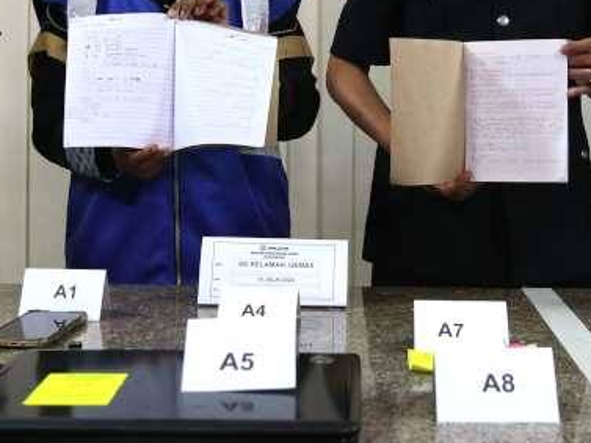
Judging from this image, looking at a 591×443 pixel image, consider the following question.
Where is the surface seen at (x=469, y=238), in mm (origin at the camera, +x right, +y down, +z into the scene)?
(360, 34, 1886)

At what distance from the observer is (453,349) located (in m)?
0.88

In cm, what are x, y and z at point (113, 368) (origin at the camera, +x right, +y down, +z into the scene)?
(-16, 13, 87)

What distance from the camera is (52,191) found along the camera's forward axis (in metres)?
2.93

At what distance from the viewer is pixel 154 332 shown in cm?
120

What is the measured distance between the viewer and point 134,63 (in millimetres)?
1736

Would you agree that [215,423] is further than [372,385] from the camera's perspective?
No

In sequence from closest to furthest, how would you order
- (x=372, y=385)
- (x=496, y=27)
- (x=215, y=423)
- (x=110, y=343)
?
(x=215, y=423), (x=372, y=385), (x=110, y=343), (x=496, y=27)

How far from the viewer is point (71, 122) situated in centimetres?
174

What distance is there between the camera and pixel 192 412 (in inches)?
29.5

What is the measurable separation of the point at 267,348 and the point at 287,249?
55 cm

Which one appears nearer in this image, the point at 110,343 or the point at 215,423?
the point at 215,423

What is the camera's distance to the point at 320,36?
2.80 metres

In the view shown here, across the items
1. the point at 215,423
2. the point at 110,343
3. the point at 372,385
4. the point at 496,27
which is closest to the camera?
the point at 215,423

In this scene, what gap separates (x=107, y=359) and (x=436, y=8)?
129 centimetres

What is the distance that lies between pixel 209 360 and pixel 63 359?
0.17m

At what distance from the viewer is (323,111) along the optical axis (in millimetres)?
2834

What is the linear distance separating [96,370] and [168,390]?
0.10 metres

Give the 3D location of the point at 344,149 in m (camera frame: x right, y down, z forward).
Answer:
(0.15, -0.23, 2.83)

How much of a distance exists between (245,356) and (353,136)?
205 cm

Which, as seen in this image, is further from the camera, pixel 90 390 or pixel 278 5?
pixel 278 5

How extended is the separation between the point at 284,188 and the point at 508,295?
0.77 m

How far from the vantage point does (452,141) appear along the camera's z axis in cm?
160
